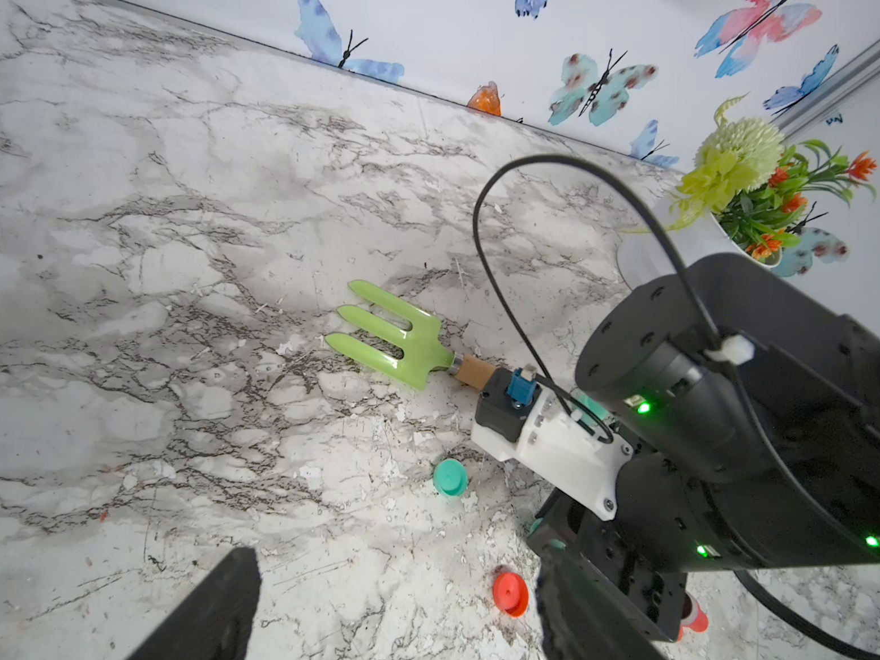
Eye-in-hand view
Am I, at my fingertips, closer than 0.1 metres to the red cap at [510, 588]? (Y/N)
N

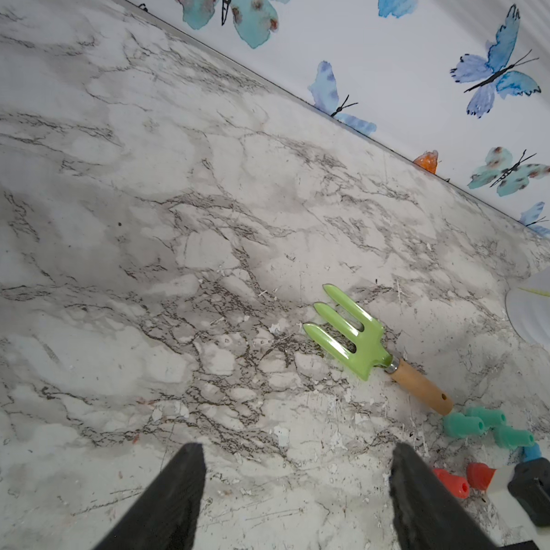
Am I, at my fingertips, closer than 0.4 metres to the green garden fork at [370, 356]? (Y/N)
Y

